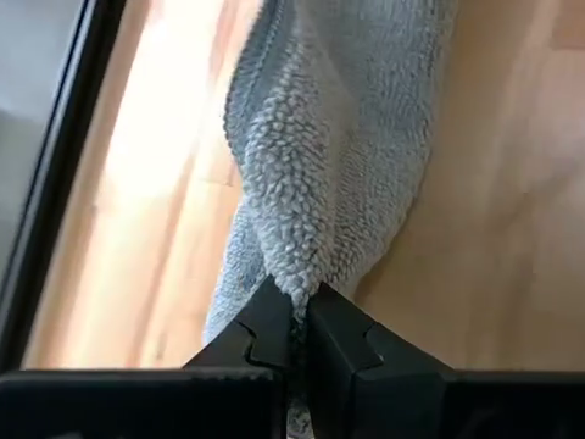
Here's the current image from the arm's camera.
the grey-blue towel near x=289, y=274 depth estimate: 93 mm
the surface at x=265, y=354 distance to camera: 62 mm
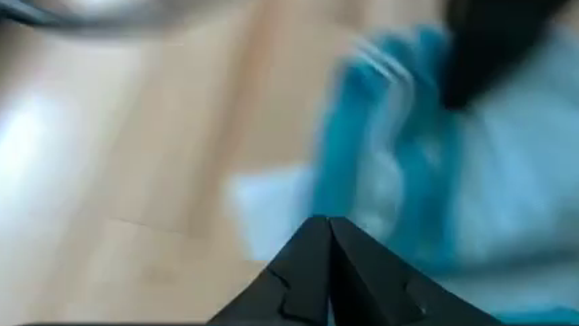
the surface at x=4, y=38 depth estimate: 220 mm
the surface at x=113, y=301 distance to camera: 155 mm
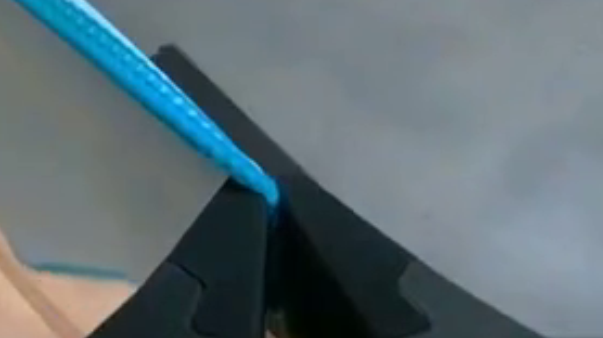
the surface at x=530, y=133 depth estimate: 1552 mm
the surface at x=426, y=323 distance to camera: 65 mm
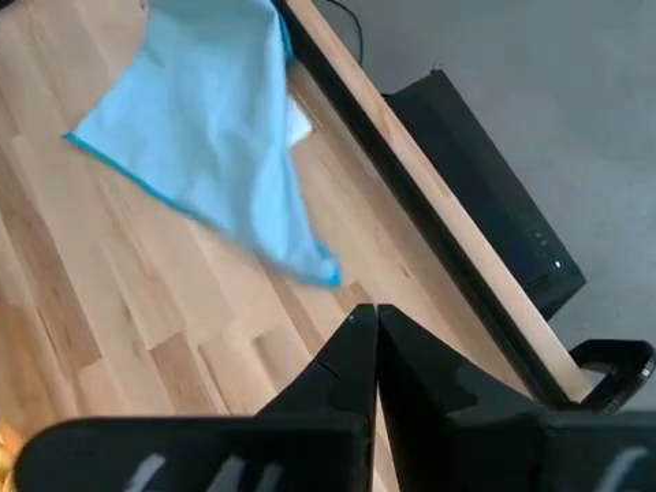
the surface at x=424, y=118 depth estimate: 947 mm
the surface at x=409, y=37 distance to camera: 1400 mm
